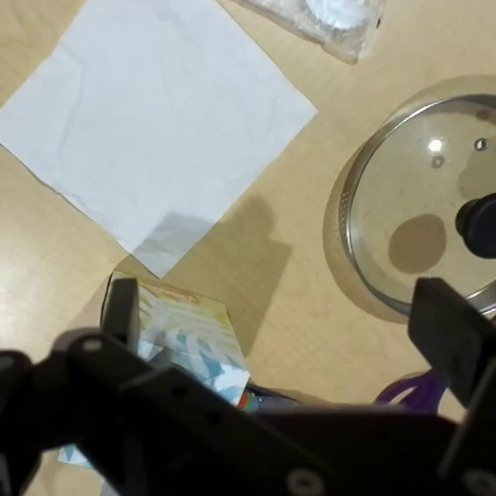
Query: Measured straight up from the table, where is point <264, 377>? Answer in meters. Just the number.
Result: 0.000
